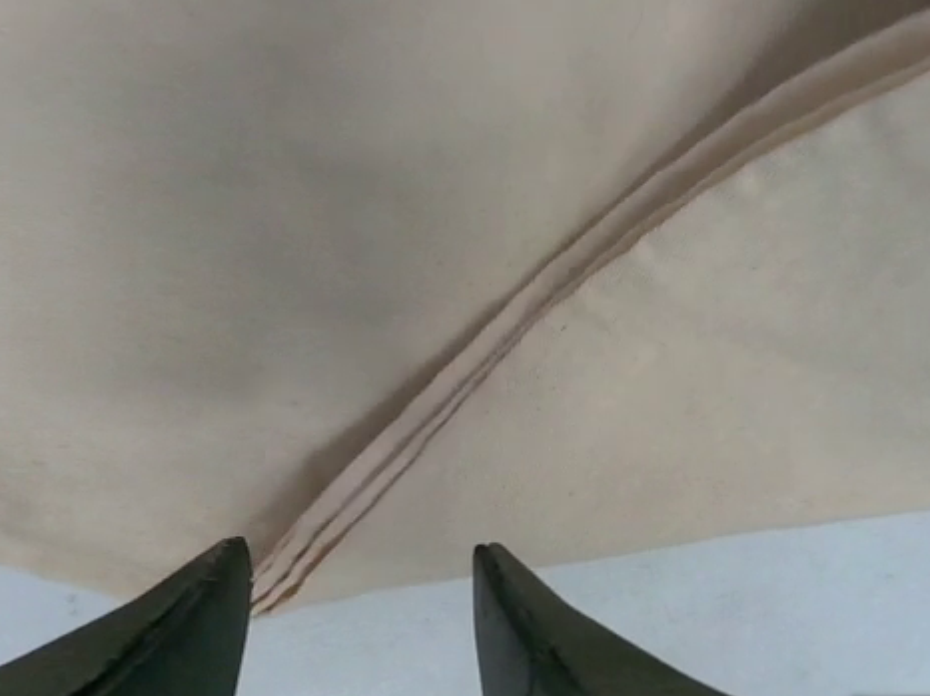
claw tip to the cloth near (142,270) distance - 72 mm
